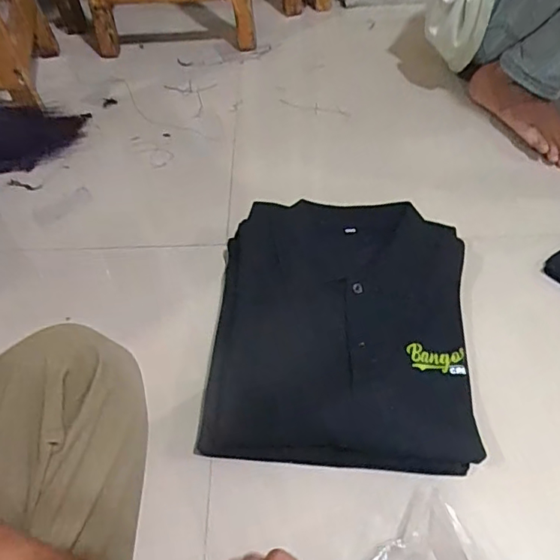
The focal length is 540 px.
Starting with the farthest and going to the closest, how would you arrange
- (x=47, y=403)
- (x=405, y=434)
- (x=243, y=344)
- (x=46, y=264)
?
(x=46, y=264)
(x=243, y=344)
(x=405, y=434)
(x=47, y=403)

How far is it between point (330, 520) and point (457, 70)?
801mm

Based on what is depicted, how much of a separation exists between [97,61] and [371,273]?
79.5cm

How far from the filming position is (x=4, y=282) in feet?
2.51

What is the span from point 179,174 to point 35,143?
9.90 inches

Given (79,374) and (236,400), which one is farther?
(236,400)

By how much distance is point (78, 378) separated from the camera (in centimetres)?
40.3

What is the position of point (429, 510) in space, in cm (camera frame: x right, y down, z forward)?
(14.1, 21.8, 51.2)

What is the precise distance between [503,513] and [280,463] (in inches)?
9.14

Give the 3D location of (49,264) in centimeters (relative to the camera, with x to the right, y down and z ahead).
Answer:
(-33.1, -2.2, 77.5)

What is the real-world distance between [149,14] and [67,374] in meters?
1.04

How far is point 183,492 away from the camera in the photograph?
0.59 m

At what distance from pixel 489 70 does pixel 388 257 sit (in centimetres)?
48.8

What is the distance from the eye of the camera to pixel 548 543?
1.756ft

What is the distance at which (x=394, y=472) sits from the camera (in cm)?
56.8

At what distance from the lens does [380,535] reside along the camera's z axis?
55.8 centimetres

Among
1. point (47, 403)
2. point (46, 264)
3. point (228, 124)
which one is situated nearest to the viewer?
point (47, 403)

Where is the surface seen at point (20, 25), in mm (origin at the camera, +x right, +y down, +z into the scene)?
(-505, -494, 1052)

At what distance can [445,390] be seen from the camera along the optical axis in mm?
595

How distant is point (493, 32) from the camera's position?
0.88m

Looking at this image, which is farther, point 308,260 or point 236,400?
point 308,260

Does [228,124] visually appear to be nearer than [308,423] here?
No

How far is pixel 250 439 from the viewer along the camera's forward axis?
583mm
